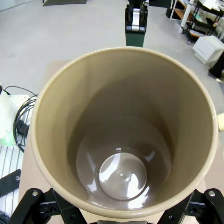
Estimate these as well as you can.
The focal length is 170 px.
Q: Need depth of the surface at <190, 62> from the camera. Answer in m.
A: 2.051 meters.
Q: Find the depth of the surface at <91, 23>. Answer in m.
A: 2.337 meters.
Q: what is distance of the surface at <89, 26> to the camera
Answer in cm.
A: 228.7 centimeters.
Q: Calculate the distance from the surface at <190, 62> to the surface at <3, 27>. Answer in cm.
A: 311.7 centimeters.
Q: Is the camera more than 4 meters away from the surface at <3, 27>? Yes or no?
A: No.
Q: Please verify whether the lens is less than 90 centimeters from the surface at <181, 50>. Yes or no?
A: No.
